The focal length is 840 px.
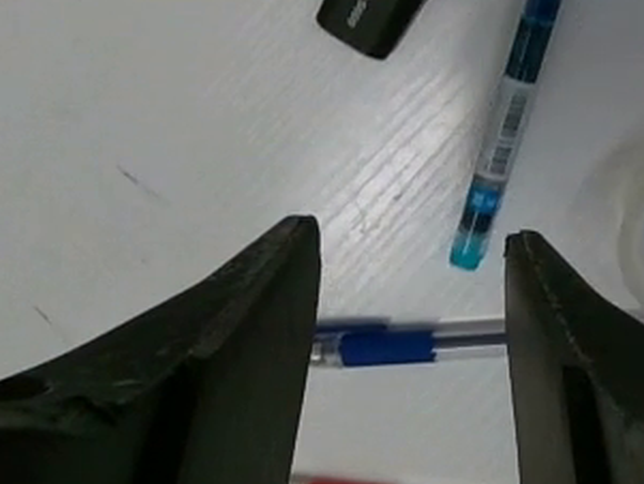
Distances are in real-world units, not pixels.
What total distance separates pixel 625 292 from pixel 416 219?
6.6 centimetres

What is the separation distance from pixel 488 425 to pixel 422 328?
0.038 meters

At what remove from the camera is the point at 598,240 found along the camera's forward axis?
24.0cm

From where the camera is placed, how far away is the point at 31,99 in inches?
11.12

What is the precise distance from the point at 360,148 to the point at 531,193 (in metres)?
0.053

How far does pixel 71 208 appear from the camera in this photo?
0.958ft

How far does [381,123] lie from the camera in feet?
0.816

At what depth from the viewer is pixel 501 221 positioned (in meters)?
0.248

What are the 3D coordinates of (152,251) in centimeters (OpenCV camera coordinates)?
(-5.4, 0.2, 28.8)

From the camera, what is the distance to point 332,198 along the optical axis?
262 millimetres

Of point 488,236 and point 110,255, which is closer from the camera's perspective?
point 488,236

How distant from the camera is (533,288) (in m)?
0.109

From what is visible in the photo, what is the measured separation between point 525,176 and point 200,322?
0.161 metres

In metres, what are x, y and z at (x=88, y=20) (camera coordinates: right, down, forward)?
(-0.072, -0.069, 0.267)

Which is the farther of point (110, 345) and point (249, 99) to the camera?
point (249, 99)

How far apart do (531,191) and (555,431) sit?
16.8cm

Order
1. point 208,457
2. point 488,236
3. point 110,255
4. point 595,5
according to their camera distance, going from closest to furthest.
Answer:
1. point 208,457
2. point 595,5
3. point 488,236
4. point 110,255

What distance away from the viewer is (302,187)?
264mm

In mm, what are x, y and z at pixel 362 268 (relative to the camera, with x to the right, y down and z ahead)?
(13, 8, 267)

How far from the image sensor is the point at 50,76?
27.8cm

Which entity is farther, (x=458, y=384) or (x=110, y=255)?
(x=110, y=255)

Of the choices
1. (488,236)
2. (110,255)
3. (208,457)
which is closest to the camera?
(208,457)

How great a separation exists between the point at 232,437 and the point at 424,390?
18.4 cm
